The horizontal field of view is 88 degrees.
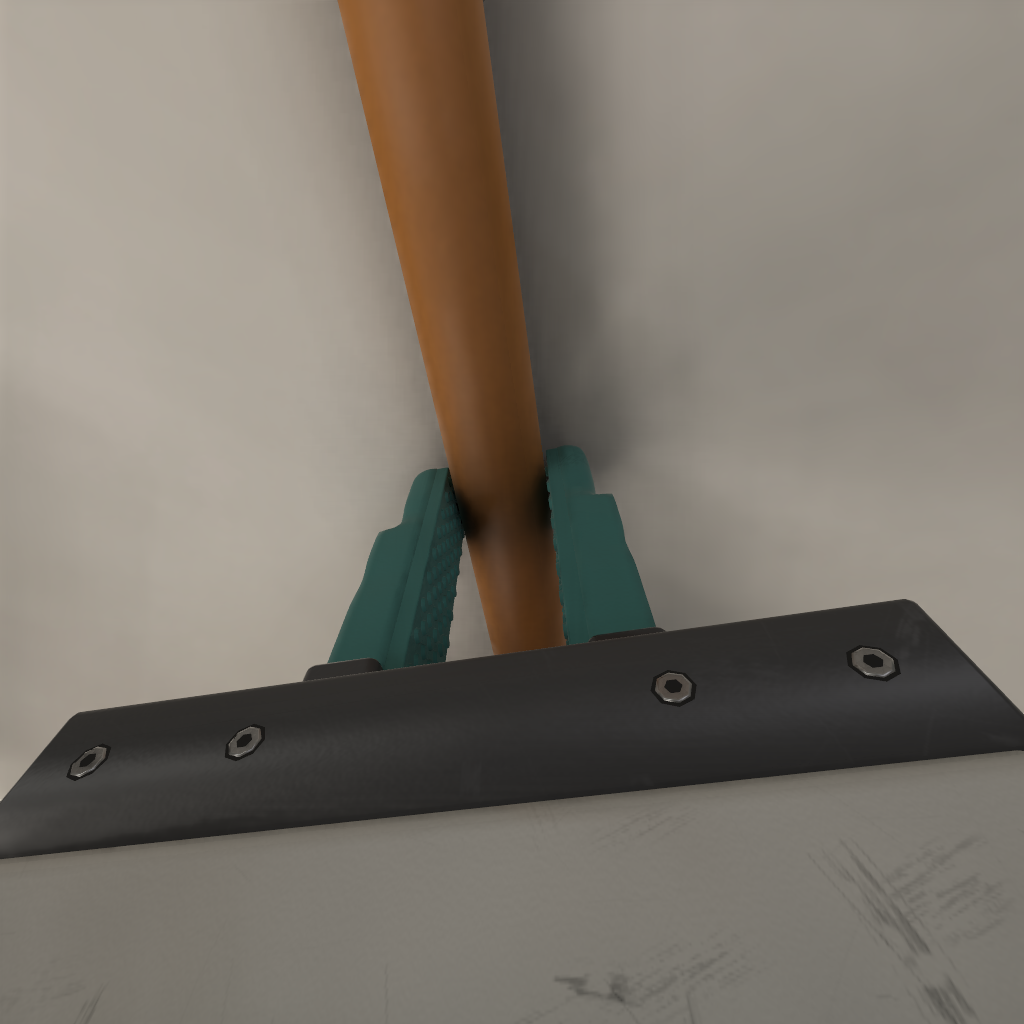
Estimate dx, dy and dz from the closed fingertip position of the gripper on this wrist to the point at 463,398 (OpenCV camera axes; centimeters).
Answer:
(-0.9, -1.9, -3.2)

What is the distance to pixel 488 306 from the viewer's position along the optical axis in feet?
0.36

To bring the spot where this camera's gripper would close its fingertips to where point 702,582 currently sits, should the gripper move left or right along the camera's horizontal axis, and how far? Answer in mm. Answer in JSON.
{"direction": "right", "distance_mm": 68}

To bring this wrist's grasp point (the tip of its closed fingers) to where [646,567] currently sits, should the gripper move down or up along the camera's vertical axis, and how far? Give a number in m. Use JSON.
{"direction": "down", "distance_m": 0.026}

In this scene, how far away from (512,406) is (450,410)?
0.01 metres

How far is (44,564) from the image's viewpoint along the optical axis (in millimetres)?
177

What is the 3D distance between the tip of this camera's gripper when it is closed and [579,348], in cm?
4.4

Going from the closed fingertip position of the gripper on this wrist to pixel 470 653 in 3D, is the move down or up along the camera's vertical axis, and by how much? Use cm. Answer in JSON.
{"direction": "down", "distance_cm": 6.1}

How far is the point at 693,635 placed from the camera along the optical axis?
6.3 cm

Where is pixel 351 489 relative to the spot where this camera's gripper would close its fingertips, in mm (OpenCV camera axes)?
(-47, 0, 9)

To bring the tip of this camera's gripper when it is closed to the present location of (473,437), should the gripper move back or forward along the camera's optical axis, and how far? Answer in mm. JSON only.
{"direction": "back", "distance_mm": 27}

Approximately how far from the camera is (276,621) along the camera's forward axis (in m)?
0.19

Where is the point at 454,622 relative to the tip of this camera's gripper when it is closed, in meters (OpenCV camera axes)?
(-0.018, 0.047, 0.038)

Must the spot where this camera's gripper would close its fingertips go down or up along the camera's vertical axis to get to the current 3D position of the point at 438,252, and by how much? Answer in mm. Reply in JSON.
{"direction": "up", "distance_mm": 44}

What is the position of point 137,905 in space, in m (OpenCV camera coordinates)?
(-0.034, 0.036, 0.048)

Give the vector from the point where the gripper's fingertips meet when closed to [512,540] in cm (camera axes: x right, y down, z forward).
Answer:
(0.3, 1.5, -1.2)

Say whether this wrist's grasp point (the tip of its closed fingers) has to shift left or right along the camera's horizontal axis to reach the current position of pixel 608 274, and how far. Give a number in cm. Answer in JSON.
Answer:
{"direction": "right", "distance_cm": 2.6}

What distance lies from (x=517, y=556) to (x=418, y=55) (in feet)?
0.35

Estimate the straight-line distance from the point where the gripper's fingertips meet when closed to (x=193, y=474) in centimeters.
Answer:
9.4

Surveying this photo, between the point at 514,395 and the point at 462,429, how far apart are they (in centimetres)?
1.5
